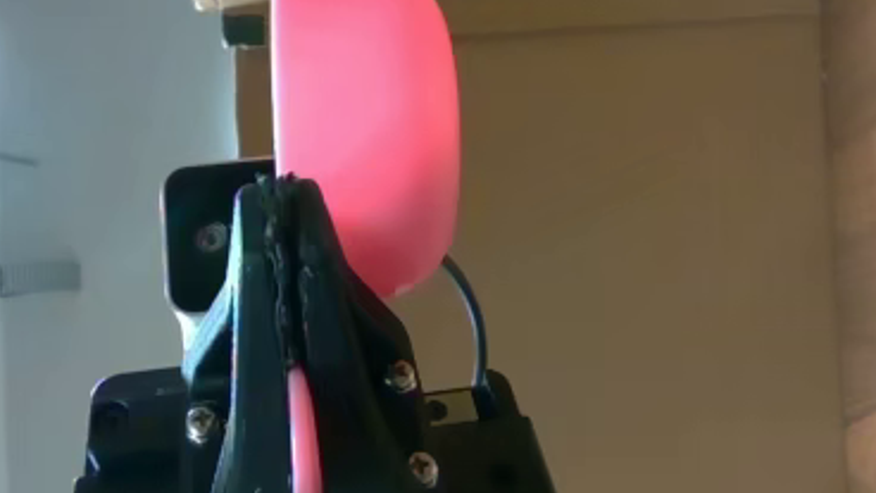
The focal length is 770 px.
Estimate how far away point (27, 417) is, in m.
2.75
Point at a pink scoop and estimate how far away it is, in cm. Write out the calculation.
Pixel: (363, 63)
Opposite edges: (274, 126), (458, 126)
Size in pixels = 458 - 274 = 184 px
Actual size ≈ 3.4 cm
Depth = focal length · actual size / size in pixels = 770 · 3.4 / 184 = 14.2 cm
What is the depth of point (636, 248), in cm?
93.7
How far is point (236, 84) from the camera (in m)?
1.05
